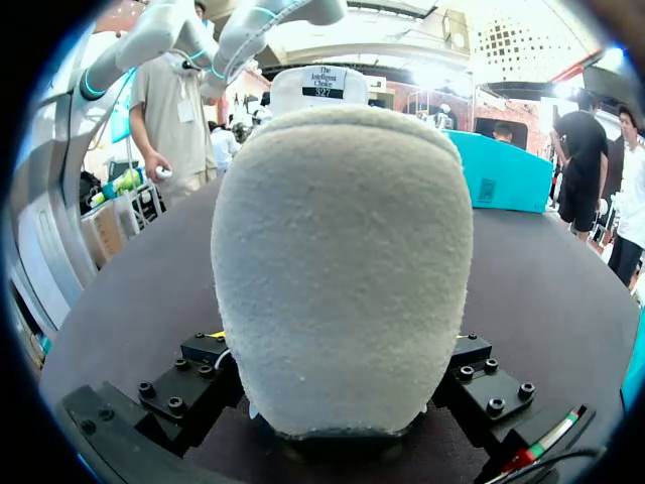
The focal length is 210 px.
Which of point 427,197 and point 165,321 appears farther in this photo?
point 165,321

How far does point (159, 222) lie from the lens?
31.5cm

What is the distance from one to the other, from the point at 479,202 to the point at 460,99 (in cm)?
620.3

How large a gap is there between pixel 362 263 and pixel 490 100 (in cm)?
641.5

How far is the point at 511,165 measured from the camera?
294 mm

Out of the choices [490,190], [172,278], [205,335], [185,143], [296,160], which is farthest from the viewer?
[185,143]

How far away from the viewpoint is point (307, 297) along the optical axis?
42 mm

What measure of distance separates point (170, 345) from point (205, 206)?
1.092 ft

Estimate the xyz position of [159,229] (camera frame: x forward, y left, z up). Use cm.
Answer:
(28.5, 32.2, 3.4)

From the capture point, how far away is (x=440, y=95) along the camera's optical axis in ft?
13.861

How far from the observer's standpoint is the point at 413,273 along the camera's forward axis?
0.042 m

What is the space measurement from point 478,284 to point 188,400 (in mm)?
220

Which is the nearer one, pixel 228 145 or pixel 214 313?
pixel 214 313

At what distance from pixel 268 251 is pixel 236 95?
5.102 meters

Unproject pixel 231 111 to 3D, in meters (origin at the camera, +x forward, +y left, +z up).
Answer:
(3.313, 2.183, 2.819)

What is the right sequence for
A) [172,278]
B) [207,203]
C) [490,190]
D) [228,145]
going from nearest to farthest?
[172,278], [490,190], [207,203], [228,145]

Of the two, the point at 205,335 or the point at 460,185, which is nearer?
the point at 460,185

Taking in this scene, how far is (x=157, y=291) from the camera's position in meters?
0.157

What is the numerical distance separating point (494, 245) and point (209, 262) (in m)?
0.352

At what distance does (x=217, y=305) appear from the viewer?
0.497 feet

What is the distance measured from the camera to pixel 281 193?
0.040 metres

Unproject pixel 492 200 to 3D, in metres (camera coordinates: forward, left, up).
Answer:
(0.333, -0.309, 0.096)

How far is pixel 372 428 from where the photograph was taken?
0.043 meters
